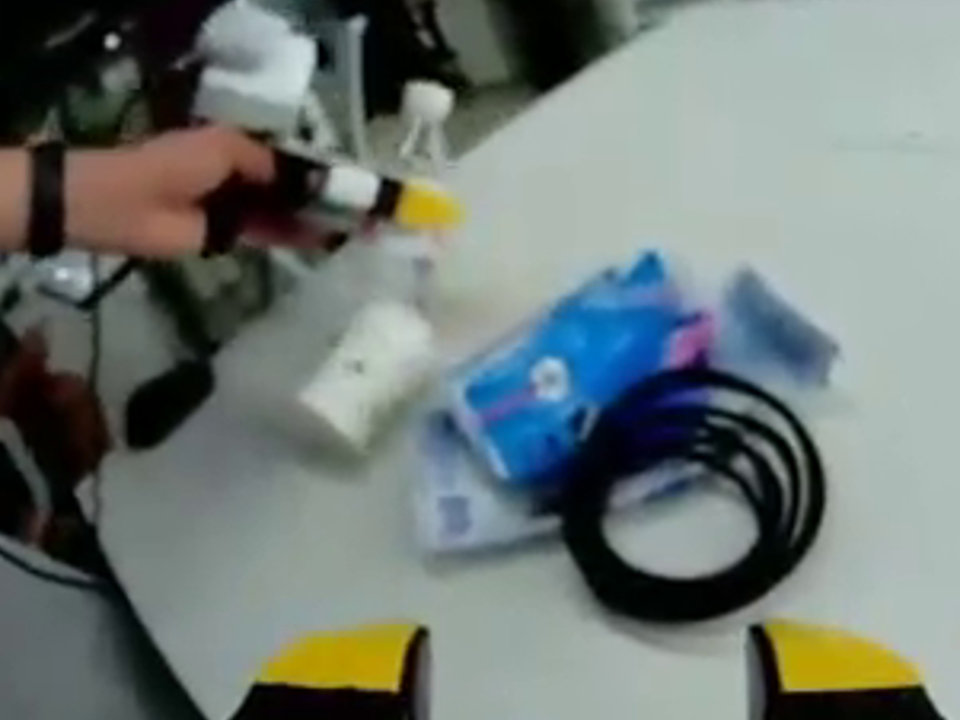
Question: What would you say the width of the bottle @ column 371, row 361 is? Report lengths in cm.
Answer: 5.3 cm

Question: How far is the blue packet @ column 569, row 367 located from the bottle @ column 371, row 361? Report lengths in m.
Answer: 0.110 m

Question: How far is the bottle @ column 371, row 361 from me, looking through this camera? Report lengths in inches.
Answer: 14.3 in

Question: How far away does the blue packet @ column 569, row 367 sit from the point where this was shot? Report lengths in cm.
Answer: 34.2 cm

